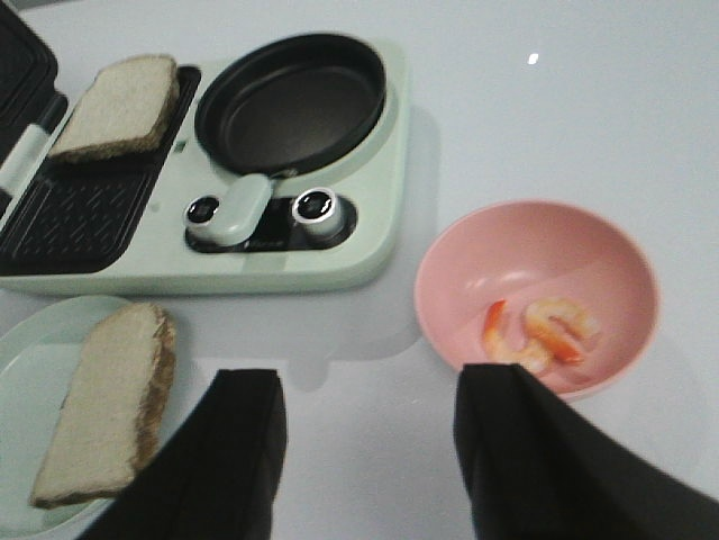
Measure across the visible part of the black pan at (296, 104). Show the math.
Actual size ≈ 15.8 cm
Edges: (198, 138), (384, 76)
Apparent size = √((384 - 198)² + (138 - 76)²) = 196 px
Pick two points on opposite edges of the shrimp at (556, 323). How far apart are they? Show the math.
Actual size ≈ 3.7 cm
Edges: (532, 304), (580, 341)
Apparent size = √((580 - 532)² + (341 - 304)²) = 61 px
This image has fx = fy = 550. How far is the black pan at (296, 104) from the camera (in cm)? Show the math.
Distance from the camera = focal length · actual size / apparent size = 550 · 15.8 / 196 = 44.3 cm
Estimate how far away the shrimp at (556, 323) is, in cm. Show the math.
Distance from the camera = focal length · actual size / apparent size = 550 · 3.7 / 61 = 33.4 cm
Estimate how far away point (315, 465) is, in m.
0.355
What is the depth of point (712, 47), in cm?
47.1
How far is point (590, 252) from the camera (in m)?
0.345
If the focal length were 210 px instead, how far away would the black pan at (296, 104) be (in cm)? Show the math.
Distance from the camera = focal length · actual size / apparent size = 210 · 15.8 / 196 = 16.9 cm
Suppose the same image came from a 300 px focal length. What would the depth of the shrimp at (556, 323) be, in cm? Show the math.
Distance from the camera = focal length · actual size / apparent size = 300 · 3.7 / 61 = 18.2 cm
